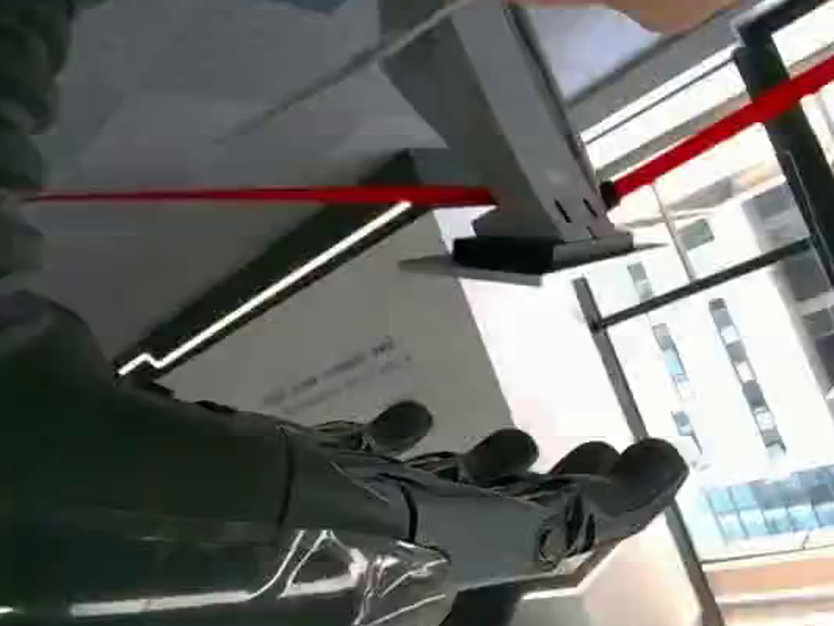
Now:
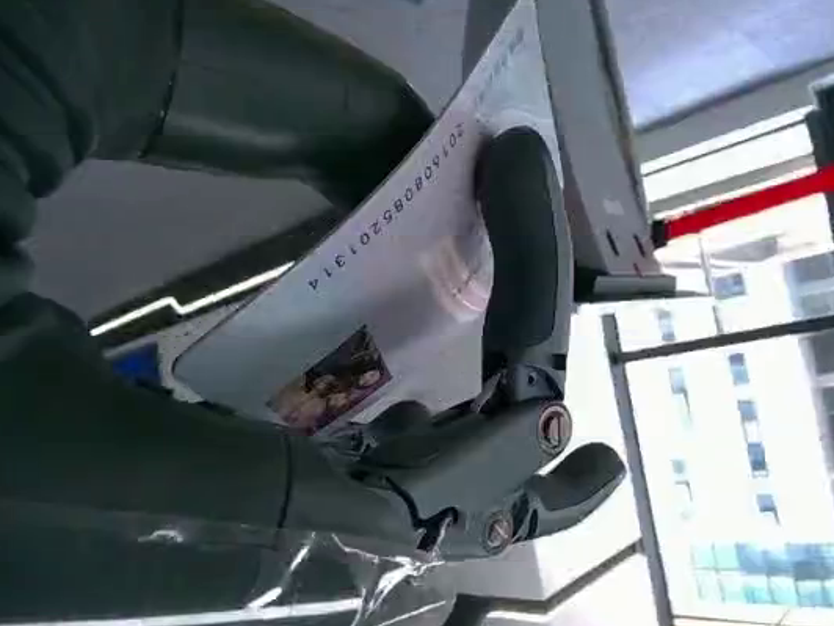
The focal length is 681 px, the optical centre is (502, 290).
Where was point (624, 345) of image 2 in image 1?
[603, 311]
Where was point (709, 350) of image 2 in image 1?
[687, 300]
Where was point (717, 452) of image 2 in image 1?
[715, 399]
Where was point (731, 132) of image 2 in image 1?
[664, 84]
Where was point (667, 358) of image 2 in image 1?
[647, 315]
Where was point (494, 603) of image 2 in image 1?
[527, 585]
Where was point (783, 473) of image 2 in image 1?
[781, 405]
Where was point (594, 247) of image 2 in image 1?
[546, 218]
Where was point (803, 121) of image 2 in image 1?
[731, 60]
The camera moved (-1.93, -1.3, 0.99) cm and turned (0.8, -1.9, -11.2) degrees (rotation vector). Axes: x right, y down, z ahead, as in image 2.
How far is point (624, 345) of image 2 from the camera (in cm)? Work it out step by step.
Match in image 1: (603, 311)
Lens distortion: small
Corrected for the turn = (603, 311) rotated by (-0.8, 1.9, 11.2) degrees = (619, 342)
Disparity in x = 619 − 624 = -5 px, too small to triangulate
Estimated depth ≈ 401.1 cm
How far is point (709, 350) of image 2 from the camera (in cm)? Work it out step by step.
Match in image 1: (687, 300)
Lens distortion: small
Corrected for the turn = (687, 300) rotated by (-0.8, 1.9, 11.2) degrees = (705, 348)
Disparity in x = 705 − 709 = -4 px, too small to triangulate
Estimated depth ≈ 370.2 cm
